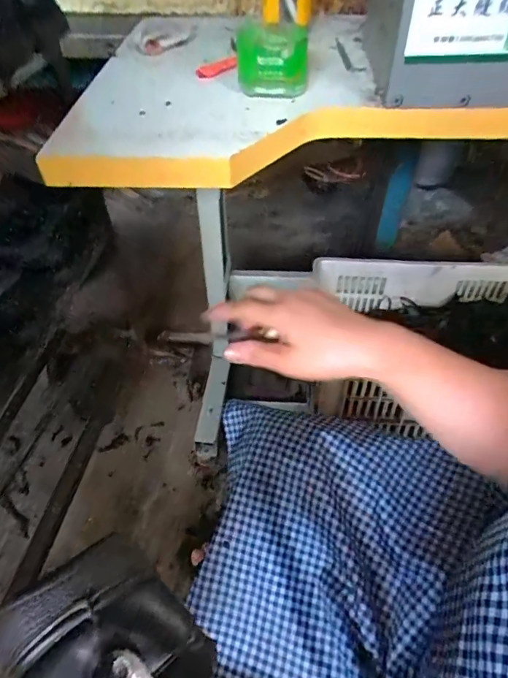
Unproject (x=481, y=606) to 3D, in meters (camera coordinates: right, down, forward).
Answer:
(0.140, 0.164, 0.276)

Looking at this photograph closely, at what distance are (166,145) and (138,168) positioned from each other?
0.088m

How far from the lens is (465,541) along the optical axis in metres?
0.450

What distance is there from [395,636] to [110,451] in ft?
2.767

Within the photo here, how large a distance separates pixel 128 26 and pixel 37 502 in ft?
3.521

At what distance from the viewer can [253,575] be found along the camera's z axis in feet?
1.580

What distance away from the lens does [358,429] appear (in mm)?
534

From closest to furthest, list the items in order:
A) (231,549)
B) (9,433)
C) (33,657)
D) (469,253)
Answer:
(33,657)
(231,549)
(9,433)
(469,253)

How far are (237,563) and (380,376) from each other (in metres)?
0.272

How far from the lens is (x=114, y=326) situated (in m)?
1.099

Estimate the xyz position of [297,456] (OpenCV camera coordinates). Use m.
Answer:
(0.049, 0.132, 0.504)

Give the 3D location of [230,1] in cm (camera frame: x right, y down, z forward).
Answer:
(-5.7, -80.8, 107.6)

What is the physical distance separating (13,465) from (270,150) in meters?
0.919

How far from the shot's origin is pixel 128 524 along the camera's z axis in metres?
1.075

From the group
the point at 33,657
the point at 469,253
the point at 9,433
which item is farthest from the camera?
the point at 469,253

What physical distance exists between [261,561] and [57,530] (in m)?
0.750

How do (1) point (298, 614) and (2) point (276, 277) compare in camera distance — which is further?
(2) point (276, 277)

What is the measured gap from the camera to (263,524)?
1.623ft

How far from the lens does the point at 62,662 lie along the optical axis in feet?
0.634

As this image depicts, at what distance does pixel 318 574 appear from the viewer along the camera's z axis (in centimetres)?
47.4

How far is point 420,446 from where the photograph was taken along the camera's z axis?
1.699ft

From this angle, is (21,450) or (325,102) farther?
(21,450)

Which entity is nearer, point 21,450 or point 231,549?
point 231,549
